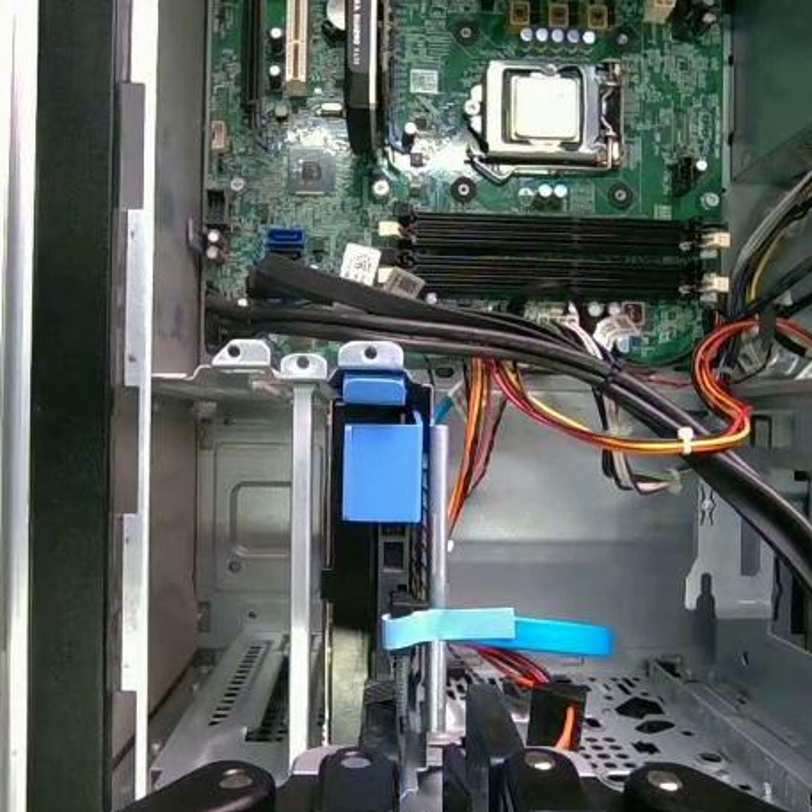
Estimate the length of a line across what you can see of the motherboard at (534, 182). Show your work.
Real size ≈ 24.4 cm
Endpoints: (206, 182), (724, 182)
Size in pixels = 724 - 206 = 518 px
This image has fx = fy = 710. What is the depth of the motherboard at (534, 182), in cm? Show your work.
Depth = focal length × real size / size in pixels = 710 × 24.4 / 518 = 33.4 cm
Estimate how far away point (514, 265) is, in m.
0.323
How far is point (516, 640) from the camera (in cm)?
18.0
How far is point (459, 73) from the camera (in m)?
0.328
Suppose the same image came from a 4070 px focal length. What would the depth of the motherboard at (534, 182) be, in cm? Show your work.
Depth = focal length × real size / size in pixels = 4070 × 24.4 / 518 = 191.7 cm
